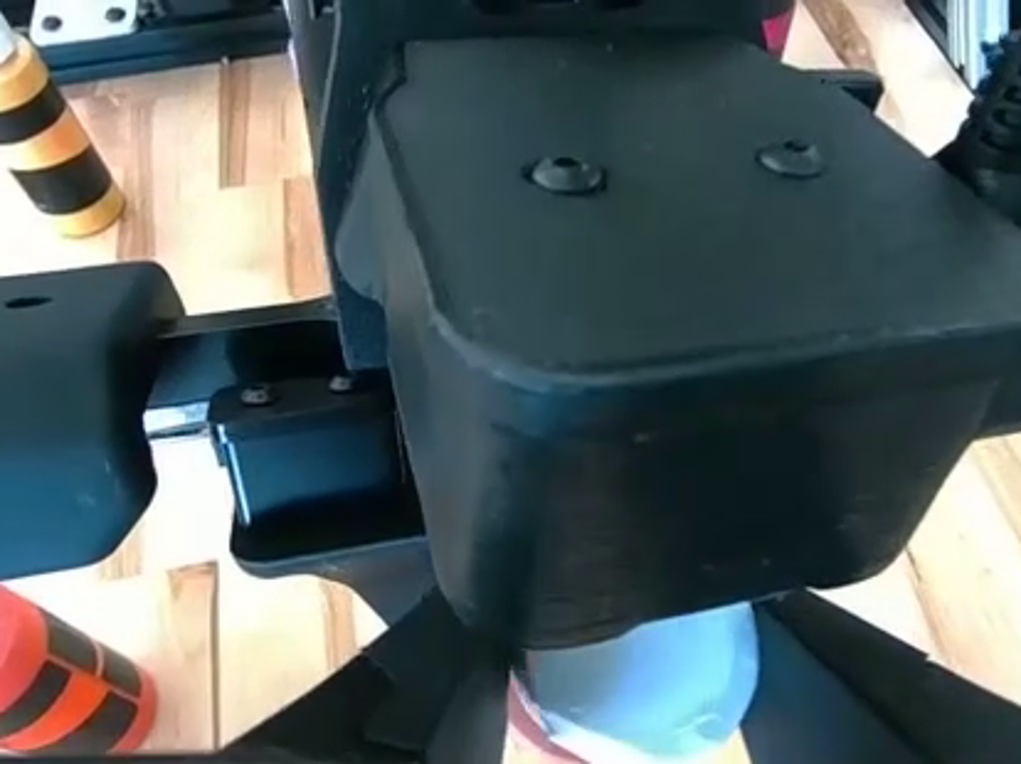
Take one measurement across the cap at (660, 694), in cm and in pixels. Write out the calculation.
Physical span ≈ 2.6 cm
Edge pixels: (534, 724), (758, 672)
Span in pixels = √((758 − 534)² + (724 − 672)²) = 230 px
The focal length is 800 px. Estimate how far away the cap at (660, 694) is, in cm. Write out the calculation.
Depth = focal length × physical span ÷ span in pixels = 800 × 2.6 ÷ 230 = 9.0 cm
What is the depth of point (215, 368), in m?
0.118
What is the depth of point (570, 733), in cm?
8.8
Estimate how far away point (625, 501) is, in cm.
5.6
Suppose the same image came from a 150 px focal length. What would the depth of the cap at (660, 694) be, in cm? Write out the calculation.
Depth = focal length × physical span ÷ span in pixels = 150 × 2.6 ÷ 230 = 1.7 cm
